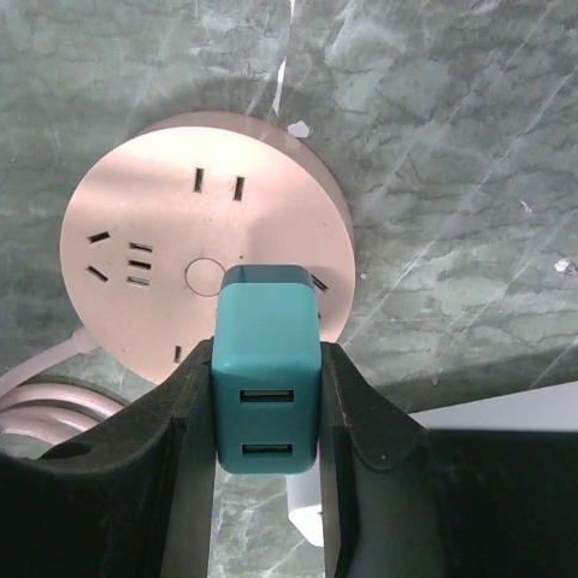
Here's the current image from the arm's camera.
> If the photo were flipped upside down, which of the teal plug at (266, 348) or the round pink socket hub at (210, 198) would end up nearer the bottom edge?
The round pink socket hub
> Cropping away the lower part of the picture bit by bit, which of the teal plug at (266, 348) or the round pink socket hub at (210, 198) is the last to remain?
The round pink socket hub
